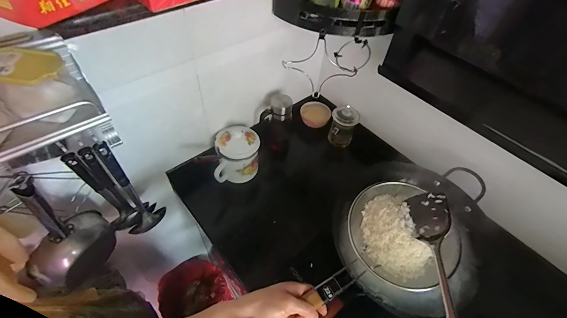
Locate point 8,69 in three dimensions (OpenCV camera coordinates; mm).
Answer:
(-357, -117, 369)

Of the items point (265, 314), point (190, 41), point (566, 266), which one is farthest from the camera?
point (566, 266)

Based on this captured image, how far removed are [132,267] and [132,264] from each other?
0.068ft

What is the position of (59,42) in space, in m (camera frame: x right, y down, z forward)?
(-0.342, -0.178, 0.433)

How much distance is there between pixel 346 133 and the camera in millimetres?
1002

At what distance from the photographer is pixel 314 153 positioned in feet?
3.799

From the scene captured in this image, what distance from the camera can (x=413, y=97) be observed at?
957 mm

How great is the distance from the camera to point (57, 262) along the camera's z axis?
54.5cm

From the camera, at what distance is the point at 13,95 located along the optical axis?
1.335 ft

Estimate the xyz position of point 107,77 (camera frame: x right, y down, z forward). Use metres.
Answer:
(-0.328, -0.151, 0.529)

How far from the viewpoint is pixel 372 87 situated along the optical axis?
3.188ft

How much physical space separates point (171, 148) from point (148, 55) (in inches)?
11.23

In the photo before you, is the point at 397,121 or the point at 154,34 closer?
the point at 154,34

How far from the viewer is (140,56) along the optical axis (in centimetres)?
54.7

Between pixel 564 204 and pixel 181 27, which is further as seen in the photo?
pixel 564 204

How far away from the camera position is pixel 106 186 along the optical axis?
54.4cm

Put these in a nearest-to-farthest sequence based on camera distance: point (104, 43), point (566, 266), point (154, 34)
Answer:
point (104, 43)
point (154, 34)
point (566, 266)

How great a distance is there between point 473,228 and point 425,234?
0.221 m

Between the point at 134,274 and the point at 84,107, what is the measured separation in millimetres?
918

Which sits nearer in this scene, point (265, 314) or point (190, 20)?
point (265, 314)

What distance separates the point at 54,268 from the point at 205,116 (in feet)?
1.506

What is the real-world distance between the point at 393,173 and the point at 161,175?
0.645m

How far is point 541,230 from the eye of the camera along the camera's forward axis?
89.0 centimetres
